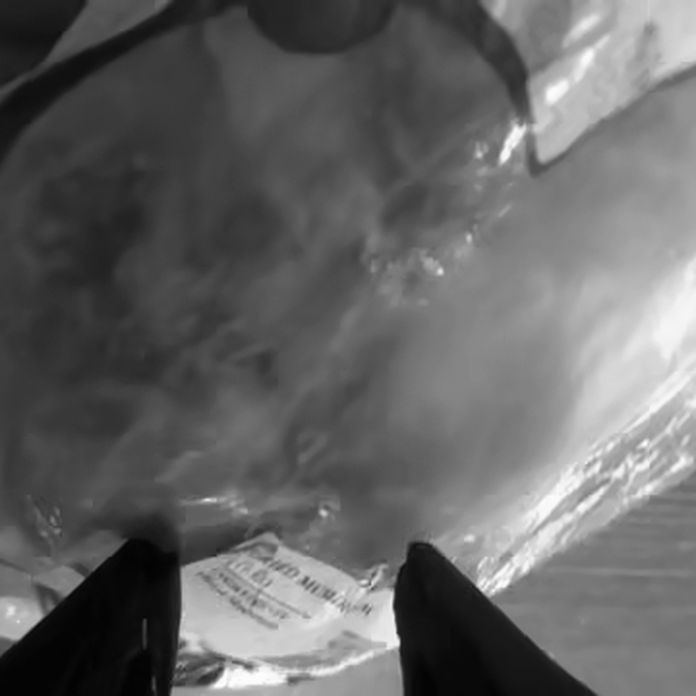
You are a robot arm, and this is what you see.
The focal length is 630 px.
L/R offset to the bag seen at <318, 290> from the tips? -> 0.006 metres right
